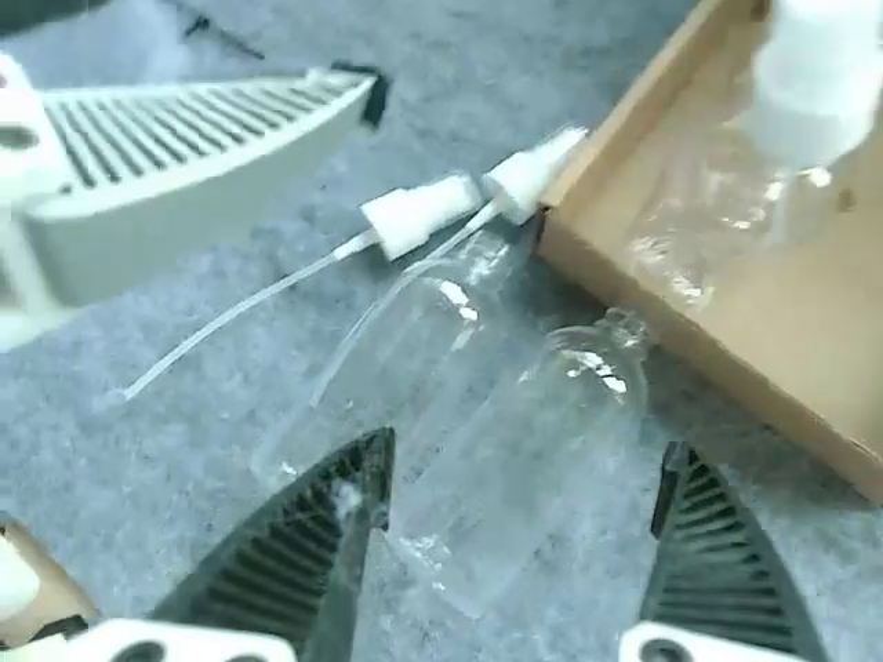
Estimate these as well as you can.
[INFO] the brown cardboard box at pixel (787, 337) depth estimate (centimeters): 22.4
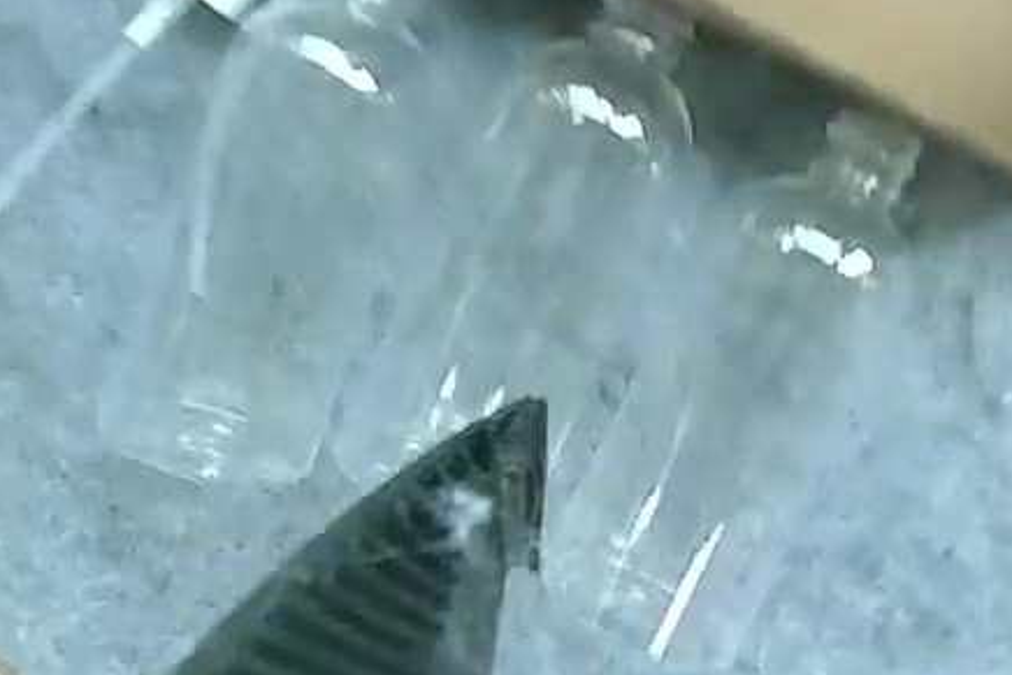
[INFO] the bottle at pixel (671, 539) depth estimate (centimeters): 22.5
